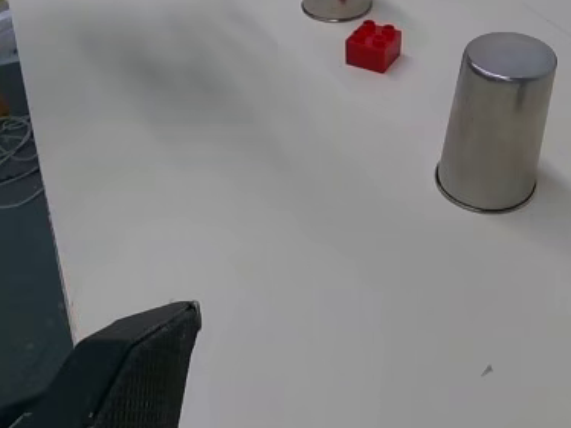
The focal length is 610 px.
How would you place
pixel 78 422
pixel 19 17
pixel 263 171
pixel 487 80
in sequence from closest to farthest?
pixel 78 422
pixel 487 80
pixel 263 171
pixel 19 17

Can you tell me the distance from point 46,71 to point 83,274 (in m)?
0.207

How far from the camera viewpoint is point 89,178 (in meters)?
0.370

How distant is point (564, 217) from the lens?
0.311m

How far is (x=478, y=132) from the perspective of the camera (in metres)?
0.299

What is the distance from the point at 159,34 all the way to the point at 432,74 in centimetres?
21.2

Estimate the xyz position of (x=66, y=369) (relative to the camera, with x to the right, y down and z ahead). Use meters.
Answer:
(-0.027, 0.019, 0.075)

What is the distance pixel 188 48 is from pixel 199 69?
0.104 feet

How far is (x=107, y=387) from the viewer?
0.070 metres

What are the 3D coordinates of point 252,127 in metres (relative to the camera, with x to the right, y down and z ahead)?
(-0.020, -0.054, 0.391)

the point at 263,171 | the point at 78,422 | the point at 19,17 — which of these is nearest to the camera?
the point at 78,422

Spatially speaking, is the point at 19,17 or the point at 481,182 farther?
the point at 19,17

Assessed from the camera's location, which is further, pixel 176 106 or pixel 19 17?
pixel 19 17

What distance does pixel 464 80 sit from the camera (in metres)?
0.295

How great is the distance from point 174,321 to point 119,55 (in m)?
0.408

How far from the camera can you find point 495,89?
282 mm

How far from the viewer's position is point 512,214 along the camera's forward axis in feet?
1.035

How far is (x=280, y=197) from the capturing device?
34.1 centimetres

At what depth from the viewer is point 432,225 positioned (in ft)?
1.034

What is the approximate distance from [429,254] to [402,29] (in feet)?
0.748

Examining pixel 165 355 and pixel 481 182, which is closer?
pixel 165 355

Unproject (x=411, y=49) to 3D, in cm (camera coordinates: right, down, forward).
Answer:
(9.2, -11.9, 44.3)

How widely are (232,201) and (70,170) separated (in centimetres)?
10.6
